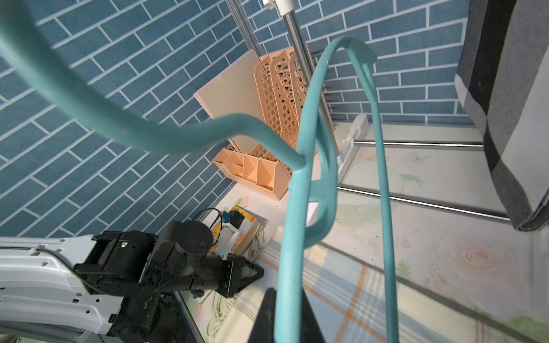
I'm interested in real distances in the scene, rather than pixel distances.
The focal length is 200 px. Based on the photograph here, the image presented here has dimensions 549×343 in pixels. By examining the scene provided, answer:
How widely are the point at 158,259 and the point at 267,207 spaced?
0.347m

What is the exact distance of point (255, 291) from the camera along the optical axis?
426mm

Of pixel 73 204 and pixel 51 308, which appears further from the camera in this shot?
pixel 73 204

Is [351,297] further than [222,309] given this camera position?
No

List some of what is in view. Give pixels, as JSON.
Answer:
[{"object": "teal hanger", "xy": [303, 166]}]

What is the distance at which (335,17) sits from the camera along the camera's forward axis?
0.549 m

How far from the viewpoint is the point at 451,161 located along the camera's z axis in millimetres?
451

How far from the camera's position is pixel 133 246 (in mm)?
298

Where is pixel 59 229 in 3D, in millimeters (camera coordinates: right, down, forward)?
(-566, 144, 546)

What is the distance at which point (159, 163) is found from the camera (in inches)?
26.40

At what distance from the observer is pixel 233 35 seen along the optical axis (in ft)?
2.465

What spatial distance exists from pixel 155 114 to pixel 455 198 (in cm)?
79.4

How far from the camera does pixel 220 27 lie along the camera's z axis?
71.8 cm

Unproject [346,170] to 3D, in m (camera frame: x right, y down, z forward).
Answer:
(0.201, 0.000, 0.563)

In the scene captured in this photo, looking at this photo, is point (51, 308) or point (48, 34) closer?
point (51, 308)

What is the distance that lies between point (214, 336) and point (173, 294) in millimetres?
165

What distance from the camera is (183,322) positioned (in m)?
0.456

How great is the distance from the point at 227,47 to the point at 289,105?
315 mm
